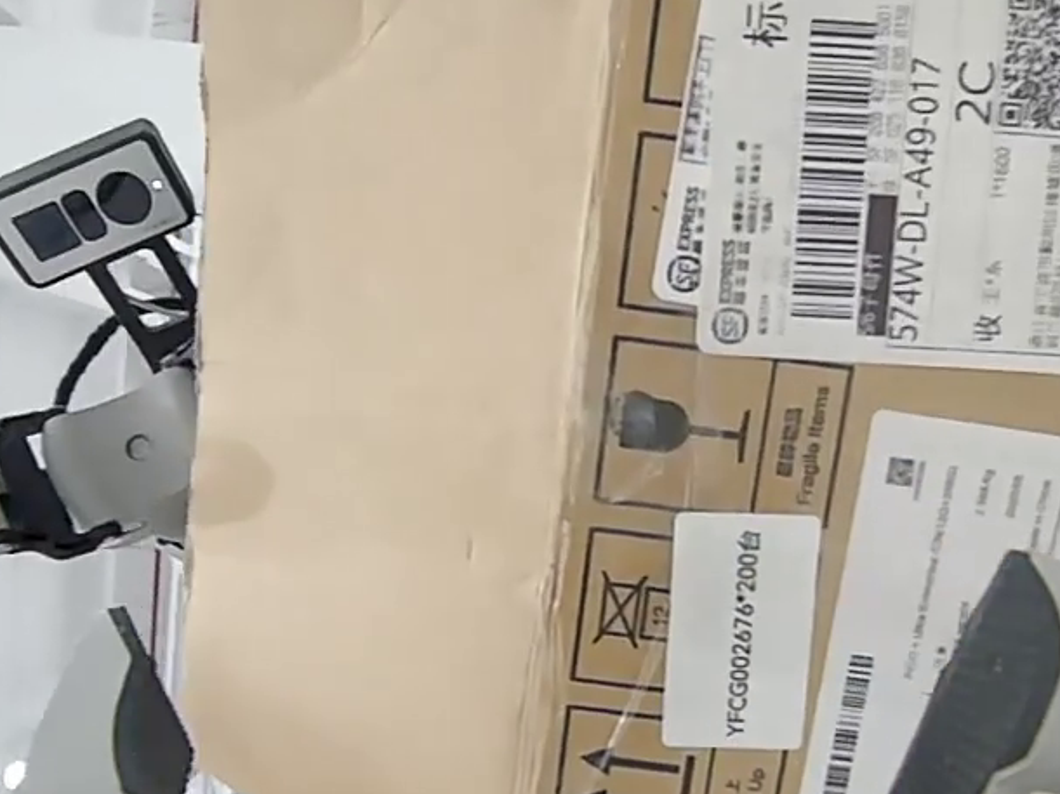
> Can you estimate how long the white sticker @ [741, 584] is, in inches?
Around 2.0 in, longest side.
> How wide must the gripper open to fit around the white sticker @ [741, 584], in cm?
About 3.1 cm.
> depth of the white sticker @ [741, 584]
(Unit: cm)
Approximately 17.8 cm.
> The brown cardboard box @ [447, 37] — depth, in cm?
17.1 cm from the camera.
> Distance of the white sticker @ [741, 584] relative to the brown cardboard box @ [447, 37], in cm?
Straight line: 13.0 cm.
